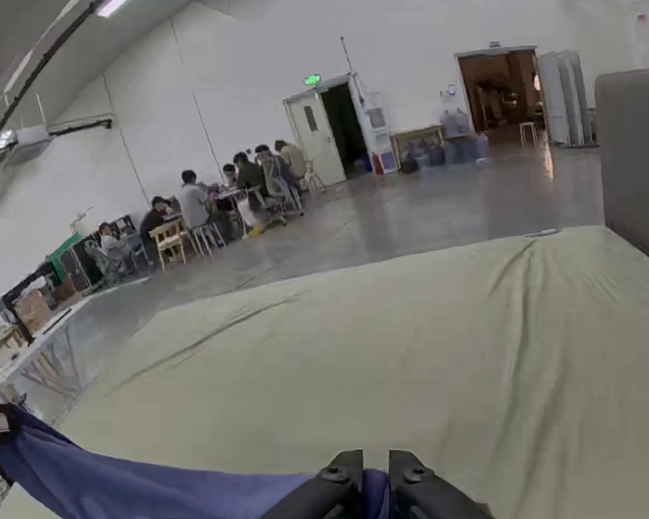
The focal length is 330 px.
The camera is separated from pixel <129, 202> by 8.130m.
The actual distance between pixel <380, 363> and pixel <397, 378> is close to 0.067m.
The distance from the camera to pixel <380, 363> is 0.652m.
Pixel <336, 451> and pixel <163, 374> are 0.697m apart.
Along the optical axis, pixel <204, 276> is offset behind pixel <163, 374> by 3.004m.
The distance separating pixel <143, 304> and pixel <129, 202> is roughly 5.617m.
